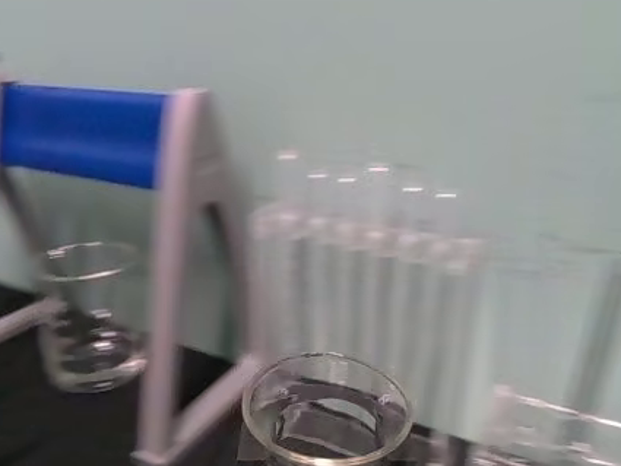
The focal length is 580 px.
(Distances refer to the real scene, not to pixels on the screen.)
Estimate the distance that separates point [526, 424] and point [133, 460].
About 29.7cm.
Report the depth value at point [526, 424].
About 42.1cm.
Q: distance between point [326, 127] and point [218, 88]?
About 10.5cm.
